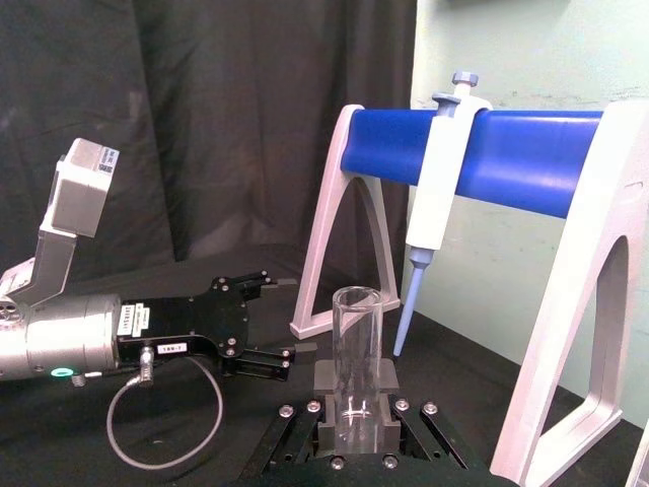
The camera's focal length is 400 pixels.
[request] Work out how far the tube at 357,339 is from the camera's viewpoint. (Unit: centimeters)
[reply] 13.5 cm
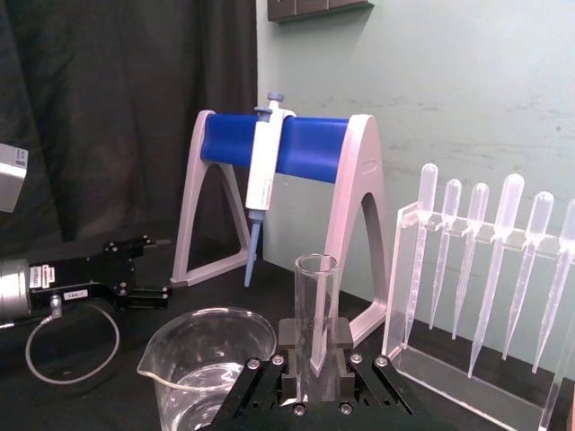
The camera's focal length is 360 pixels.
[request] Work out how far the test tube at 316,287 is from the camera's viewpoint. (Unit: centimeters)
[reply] 13.4 cm
